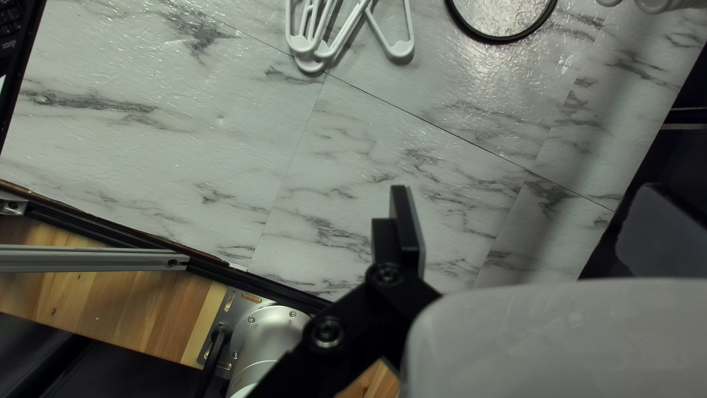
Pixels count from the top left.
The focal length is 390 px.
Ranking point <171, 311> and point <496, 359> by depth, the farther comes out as point <171, 311>.
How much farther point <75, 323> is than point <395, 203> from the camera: 0.384 m.
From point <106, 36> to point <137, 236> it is 0.237 m.
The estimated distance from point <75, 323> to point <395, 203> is 0.563 m.
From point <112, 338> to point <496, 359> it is 0.595 m.
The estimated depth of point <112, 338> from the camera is 0.523 m.
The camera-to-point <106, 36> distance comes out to 0.446 m.
